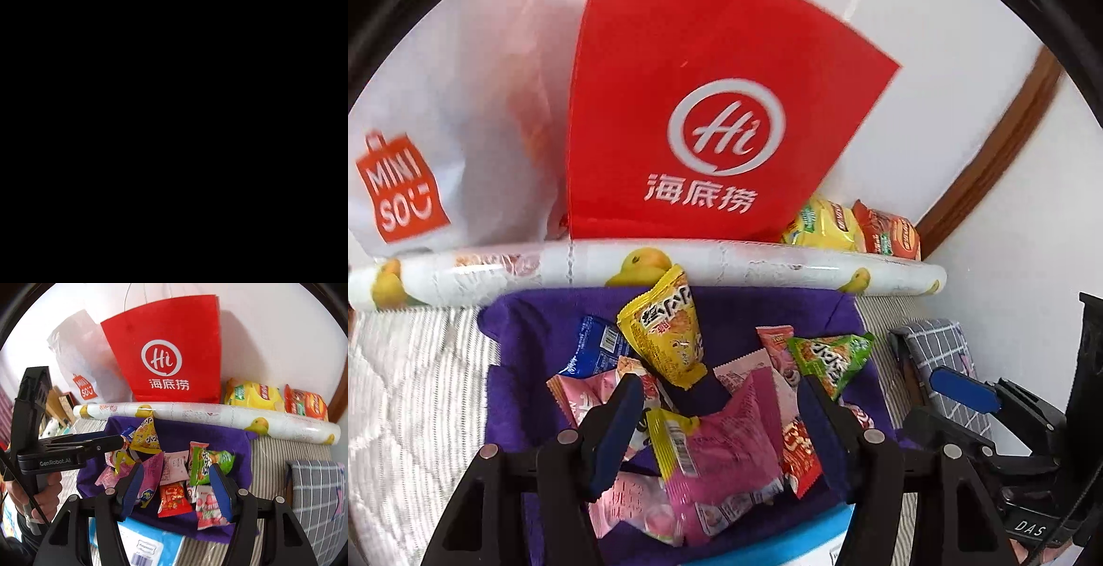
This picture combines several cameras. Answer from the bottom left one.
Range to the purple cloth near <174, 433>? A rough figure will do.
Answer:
294 millimeters
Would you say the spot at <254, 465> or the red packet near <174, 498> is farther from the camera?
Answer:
the spot at <254, 465>
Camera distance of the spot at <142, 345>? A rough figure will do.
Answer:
211 millimeters
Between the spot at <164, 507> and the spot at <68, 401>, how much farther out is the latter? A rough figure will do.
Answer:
400 millimeters
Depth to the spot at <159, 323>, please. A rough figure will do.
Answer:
169 millimeters
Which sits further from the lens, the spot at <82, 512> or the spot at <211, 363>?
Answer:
the spot at <211, 363>
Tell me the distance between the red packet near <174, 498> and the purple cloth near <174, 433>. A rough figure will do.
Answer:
142 millimeters
